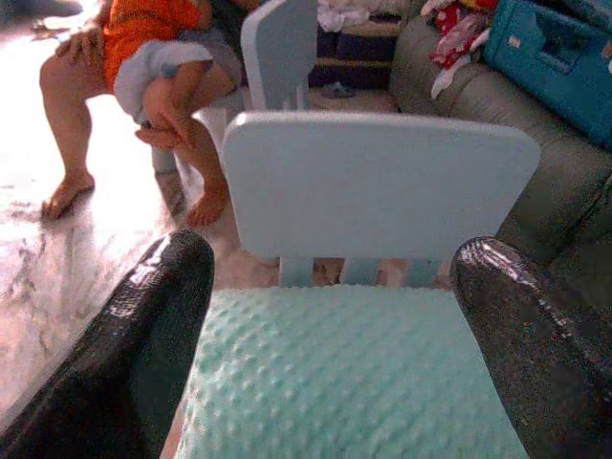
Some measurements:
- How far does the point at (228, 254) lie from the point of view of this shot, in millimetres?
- Maybe 1135 millimetres.
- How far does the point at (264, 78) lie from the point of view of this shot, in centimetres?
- Roughly 73.8 centimetres.
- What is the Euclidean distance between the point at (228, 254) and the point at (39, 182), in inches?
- Best guess: 28.8 inches.
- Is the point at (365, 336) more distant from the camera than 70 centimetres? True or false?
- False.
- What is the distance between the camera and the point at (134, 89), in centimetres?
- That's 97.5 centimetres.
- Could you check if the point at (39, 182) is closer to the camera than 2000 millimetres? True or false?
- True.
